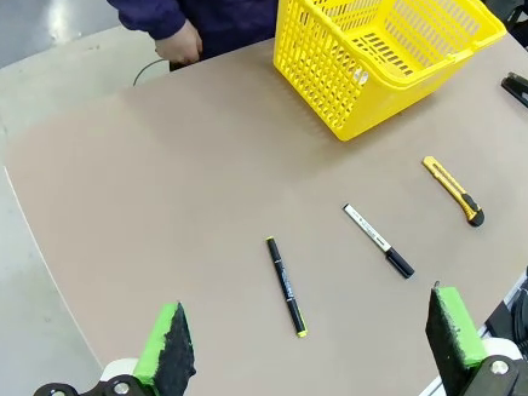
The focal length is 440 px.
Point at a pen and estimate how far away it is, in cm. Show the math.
Location: (390, 251)
Edge pixels: (345, 205), (410, 275)
Size in the image = √((410 − 345)² + (275 − 205)²) = 96 px
Real size ≈ 13.7 cm
Distance = focal length × real size / size in the image = 440 × 13.7 / 96 = 62.8 cm
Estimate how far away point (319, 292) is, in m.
0.549
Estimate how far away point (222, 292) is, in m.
0.517
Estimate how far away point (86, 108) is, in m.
0.594
